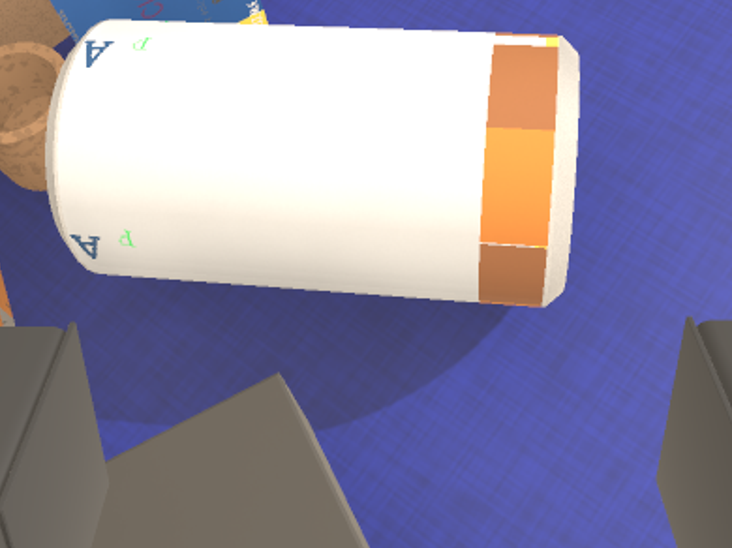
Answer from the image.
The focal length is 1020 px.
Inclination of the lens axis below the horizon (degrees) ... 66
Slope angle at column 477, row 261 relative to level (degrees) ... 68
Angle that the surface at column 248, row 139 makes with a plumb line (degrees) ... 67
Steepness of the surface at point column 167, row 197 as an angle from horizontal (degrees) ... 47
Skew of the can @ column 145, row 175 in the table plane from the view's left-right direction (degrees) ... 7
